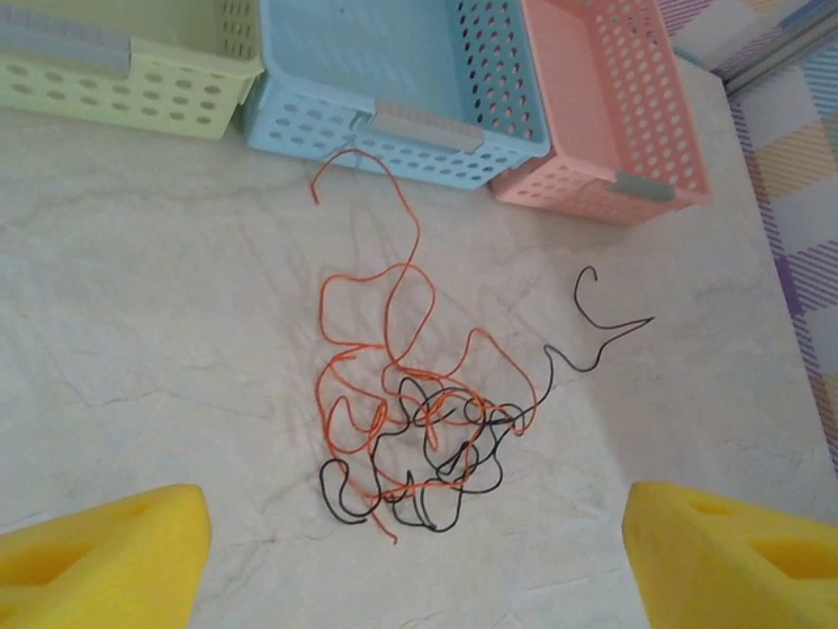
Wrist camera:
With the camera turning rightward, would whatever is at the centre of the current view leave the shot earlier or later than the yellow basket seen at x=166, y=66?
later
Which way does the yellow basket seen at x=166, y=66 travel if it's shoved inward, toward the photo's middle, left or right?
right
